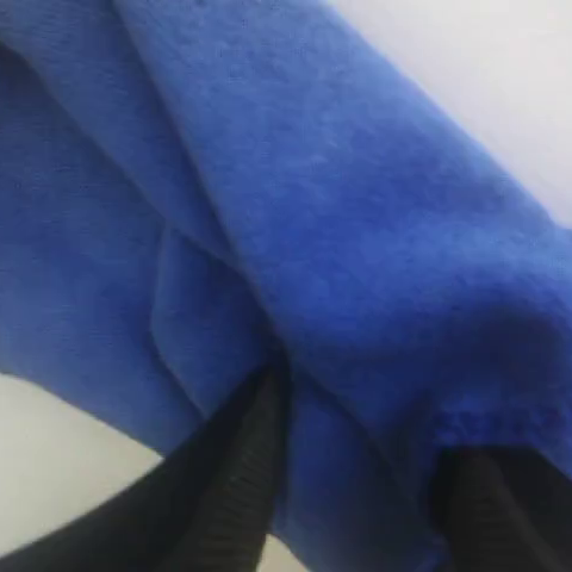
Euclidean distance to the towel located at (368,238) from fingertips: 4 cm.
